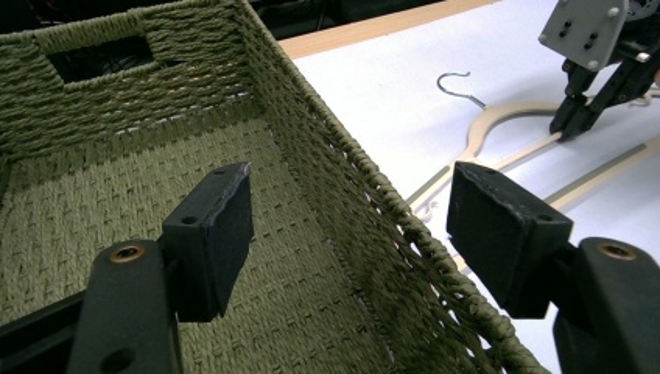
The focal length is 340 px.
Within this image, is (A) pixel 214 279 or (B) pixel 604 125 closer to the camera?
(A) pixel 214 279

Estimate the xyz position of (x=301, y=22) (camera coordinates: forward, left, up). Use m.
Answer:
(1.465, 0.126, 0.716)

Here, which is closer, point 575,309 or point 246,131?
point 575,309

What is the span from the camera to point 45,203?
303 mm

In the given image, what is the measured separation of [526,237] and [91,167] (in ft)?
1.246

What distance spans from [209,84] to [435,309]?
0.323 metres

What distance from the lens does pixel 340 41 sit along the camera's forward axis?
0.497 metres

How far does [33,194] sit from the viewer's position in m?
0.311

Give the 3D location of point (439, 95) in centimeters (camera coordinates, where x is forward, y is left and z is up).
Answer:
(39.7, -12.9, 10.8)

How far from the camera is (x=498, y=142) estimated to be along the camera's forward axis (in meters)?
0.343

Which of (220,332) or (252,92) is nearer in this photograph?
(220,332)

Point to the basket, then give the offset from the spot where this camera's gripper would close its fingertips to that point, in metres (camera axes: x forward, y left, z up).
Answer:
(117, 179), offset (0.207, 0.212, 0.014)

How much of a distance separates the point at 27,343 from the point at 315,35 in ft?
1.715

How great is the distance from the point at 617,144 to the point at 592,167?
5.2 cm

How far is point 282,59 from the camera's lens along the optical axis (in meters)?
0.241

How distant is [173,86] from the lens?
348mm

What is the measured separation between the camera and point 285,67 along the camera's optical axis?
238 mm

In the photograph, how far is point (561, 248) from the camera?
0.074 m
